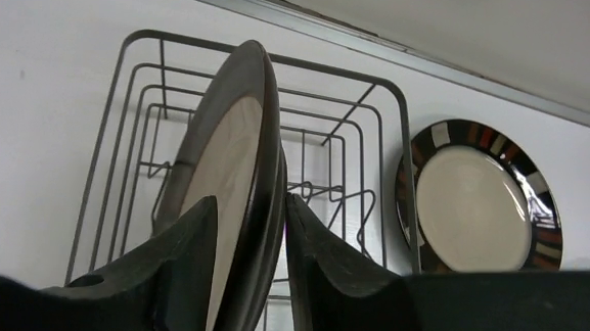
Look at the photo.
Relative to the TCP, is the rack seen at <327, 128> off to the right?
yes

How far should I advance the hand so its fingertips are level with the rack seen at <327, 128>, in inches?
9.4 inches

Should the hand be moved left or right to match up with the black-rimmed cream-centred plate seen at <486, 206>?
right

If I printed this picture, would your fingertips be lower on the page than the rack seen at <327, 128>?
yes

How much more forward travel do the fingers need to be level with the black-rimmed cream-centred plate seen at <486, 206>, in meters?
0.173 meters

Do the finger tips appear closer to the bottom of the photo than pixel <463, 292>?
no

